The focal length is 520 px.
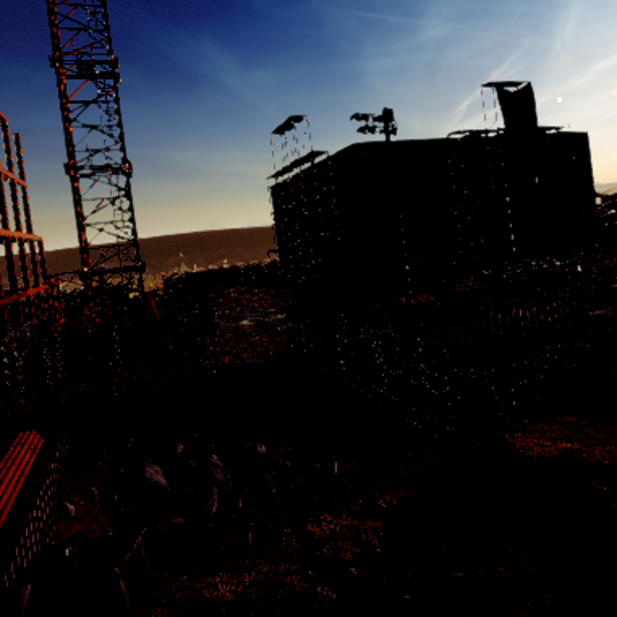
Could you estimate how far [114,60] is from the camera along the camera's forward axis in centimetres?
2524

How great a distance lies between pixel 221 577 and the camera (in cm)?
964

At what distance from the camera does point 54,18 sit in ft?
85.1

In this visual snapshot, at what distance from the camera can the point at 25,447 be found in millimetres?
15903

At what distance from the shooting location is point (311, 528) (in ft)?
34.1

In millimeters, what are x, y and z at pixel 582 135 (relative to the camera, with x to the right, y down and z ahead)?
(25871, -16297, 43807)

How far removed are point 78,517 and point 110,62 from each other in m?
21.5

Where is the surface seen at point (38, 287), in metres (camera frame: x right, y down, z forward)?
(-20.08, -2.11, 43.19)

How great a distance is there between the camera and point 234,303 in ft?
159

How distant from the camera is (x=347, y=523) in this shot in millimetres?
10331

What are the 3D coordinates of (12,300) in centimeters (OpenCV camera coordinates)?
(-1705, -89, 3378)

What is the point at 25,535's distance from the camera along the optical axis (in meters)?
13.7

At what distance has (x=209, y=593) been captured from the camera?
925cm
